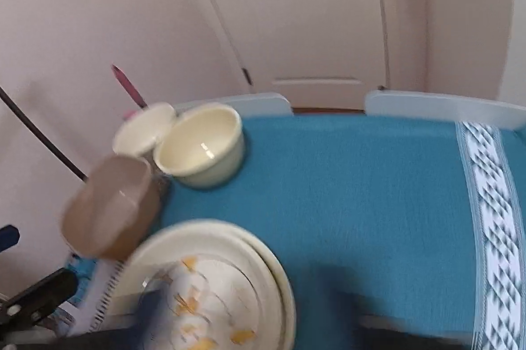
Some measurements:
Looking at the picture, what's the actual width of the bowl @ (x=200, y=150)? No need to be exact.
11 centimeters.
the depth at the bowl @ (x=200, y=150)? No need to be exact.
36 centimeters.
